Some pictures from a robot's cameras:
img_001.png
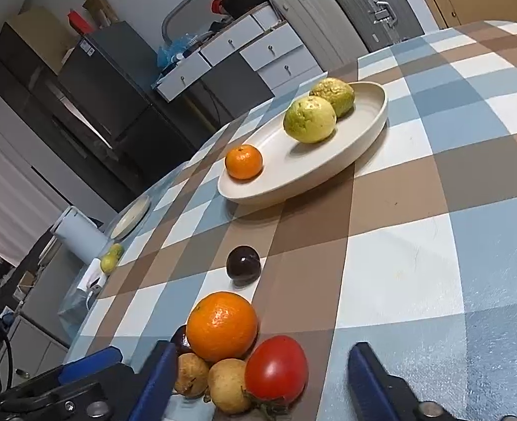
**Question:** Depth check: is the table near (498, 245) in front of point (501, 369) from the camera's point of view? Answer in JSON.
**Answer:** {"value": false}

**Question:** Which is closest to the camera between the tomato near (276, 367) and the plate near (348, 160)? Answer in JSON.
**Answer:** {"value": "tomato"}

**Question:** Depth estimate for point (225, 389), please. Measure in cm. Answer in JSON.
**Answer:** {"value_cm": 12.6}

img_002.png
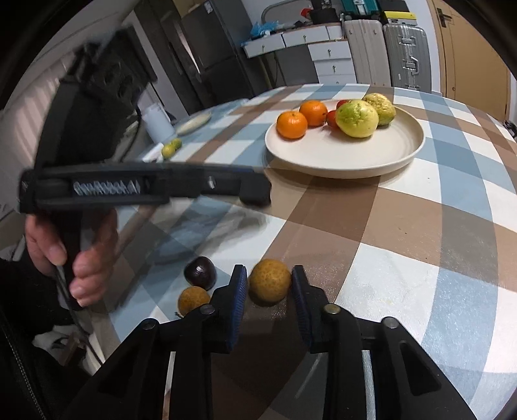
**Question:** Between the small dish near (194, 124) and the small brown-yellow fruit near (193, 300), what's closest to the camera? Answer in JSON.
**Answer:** {"value": "small brown-yellow fruit"}

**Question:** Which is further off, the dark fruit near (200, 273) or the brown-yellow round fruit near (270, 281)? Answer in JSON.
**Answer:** {"value": "dark fruit"}

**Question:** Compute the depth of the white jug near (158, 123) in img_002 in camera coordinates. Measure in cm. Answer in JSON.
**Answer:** {"value_cm": 88.0}

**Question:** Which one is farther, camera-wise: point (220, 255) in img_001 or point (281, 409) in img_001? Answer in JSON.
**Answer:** {"value": "point (220, 255) in img_001"}

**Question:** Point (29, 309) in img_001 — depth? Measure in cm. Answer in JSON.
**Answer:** {"value_cm": 98.2}

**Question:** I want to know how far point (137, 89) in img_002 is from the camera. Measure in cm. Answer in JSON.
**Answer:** {"value_cm": 11.3}

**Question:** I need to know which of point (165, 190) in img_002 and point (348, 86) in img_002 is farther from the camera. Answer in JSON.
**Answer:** {"value": "point (348, 86) in img_002"}

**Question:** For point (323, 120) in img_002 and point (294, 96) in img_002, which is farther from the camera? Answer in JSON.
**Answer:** {"value": "point (294, 96) in img_002"}

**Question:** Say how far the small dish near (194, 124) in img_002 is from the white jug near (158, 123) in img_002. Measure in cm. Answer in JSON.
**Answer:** {"value_cm": 27.8}

